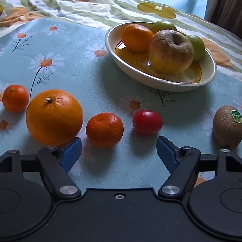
<question>Any idea how wide the red tomato located at (147, 121) is? Tell me briefly.</question>
<answer>Somewhere near 3.4cm.</answer>
<question>Depth check: which is nearer the camera, the cream bowl located at (159, 84) or the tablecloth located at (66, 70)? Tell me briefly.</question>
<answer>The cream bowl, by the look of it.</answer>
<question>Give me the range from the camera to the red tomato located at (147, 121). Tell me briefly.</question>
<answer>18.6cm or so.</answer>
<question>The kiwi located at (228, 127) or the wrinkled apple located at (171, 51): which one is nearer the camera? Tell me briefly.</question>
<answer>That would be the kiwi.</answer>
<question>Estimate, in the real 3D scene, the distance from the red tomato located at (147, 121) to the cream bowl located at (159, 84). Tell me briefly.</question>
<answer>It's about 5.8cm.</answer>
